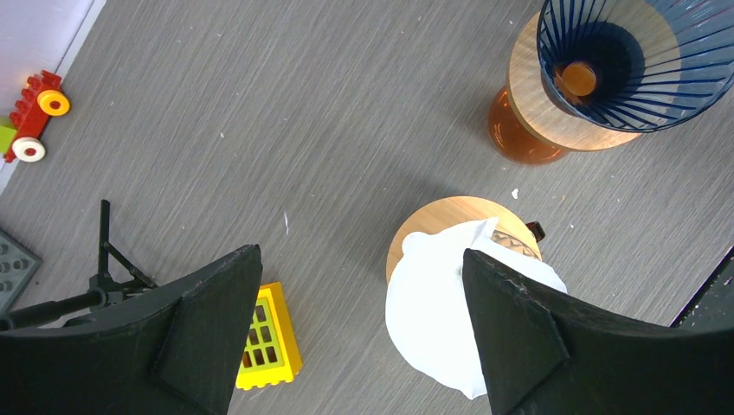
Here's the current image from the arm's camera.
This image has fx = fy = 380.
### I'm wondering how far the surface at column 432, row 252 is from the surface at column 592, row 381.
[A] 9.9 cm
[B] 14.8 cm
B

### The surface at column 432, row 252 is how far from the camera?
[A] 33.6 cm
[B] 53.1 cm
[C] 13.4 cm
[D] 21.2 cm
D

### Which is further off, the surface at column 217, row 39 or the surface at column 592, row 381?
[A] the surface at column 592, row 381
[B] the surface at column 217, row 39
B

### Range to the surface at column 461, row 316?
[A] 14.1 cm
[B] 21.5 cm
B

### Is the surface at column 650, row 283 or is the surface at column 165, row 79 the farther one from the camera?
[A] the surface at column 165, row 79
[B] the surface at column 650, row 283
A

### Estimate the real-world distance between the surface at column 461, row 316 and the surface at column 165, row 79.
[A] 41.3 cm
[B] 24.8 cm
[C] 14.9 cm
A

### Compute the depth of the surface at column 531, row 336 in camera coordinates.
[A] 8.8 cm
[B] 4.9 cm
A

